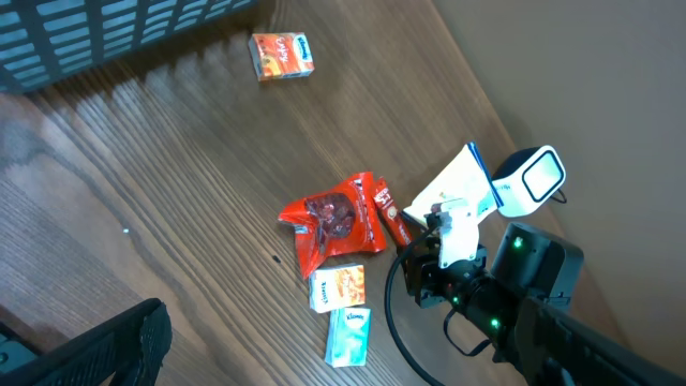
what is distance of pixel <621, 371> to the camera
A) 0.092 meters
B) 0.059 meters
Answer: B) 0.059 meters
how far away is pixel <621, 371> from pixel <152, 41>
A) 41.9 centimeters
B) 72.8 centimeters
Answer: A) 41.9 centimeters
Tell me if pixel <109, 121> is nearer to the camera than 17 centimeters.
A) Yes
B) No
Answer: B) No
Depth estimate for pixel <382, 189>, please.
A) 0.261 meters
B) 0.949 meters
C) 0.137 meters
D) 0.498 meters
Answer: D) 0.498 meters
